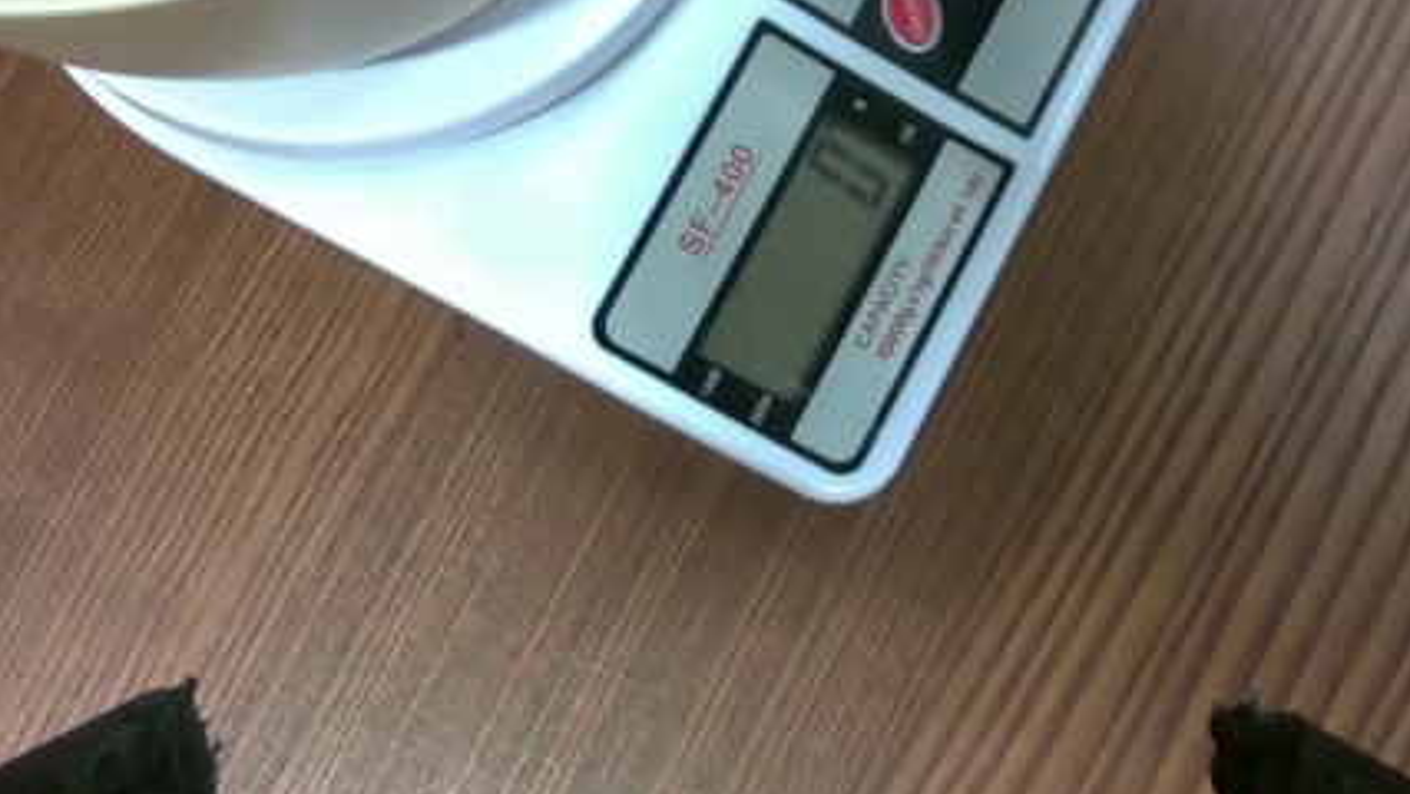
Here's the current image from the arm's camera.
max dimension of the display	5.1 centimetres
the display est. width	2.0 centimetres
